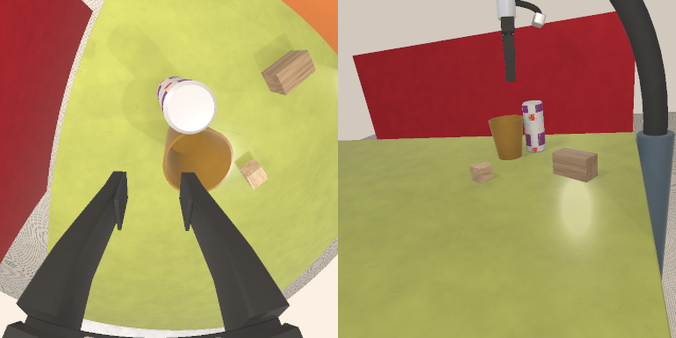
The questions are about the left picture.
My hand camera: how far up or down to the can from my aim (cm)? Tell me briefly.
I'd say 5.4 centimeters up.

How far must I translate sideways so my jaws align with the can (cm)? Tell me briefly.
Maybe 3.1 centimeters to the right.

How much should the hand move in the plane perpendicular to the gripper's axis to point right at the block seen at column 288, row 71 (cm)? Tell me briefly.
21.1 centimeters to the right and 10.8 centimeters up, roughly.

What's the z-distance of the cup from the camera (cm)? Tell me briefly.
31.9 centimeters, roughly.

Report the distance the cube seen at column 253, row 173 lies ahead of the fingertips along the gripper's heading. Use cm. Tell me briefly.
About 16.4 centimeters along the axis.

